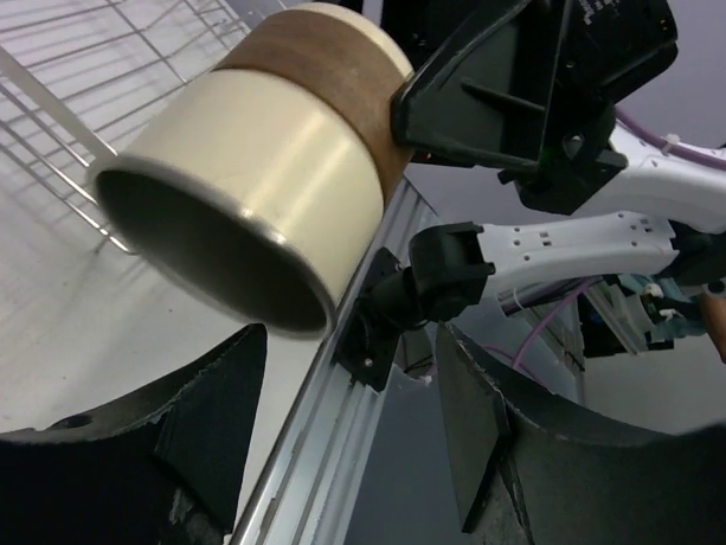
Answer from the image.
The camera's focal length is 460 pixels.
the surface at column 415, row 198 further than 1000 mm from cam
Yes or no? no
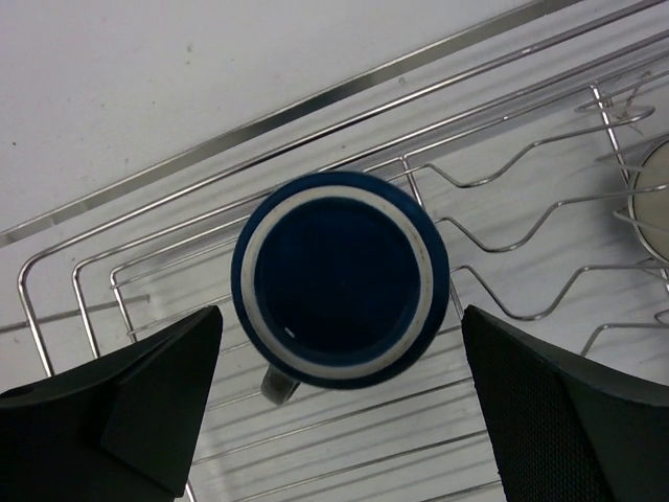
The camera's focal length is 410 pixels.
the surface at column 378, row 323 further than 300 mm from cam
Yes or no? no
